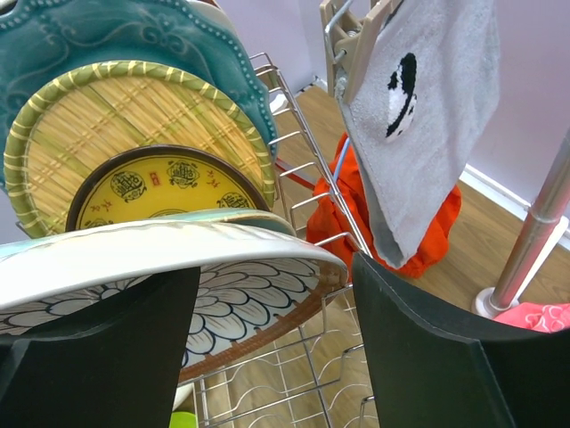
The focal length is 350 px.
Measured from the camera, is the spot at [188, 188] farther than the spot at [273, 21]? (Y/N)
N.
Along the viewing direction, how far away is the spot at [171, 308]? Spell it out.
Eleven centimetres.
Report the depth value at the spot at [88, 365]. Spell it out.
Seven centimetres.
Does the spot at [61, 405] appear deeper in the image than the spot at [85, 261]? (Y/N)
N.
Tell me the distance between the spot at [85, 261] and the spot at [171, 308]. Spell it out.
Four centimetres.
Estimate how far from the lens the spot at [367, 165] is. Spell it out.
Twenty-four centimetres.
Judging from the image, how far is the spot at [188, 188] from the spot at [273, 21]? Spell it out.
Sixty-eight centimetres.
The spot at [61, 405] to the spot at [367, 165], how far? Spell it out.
Twenty-two centimetres.
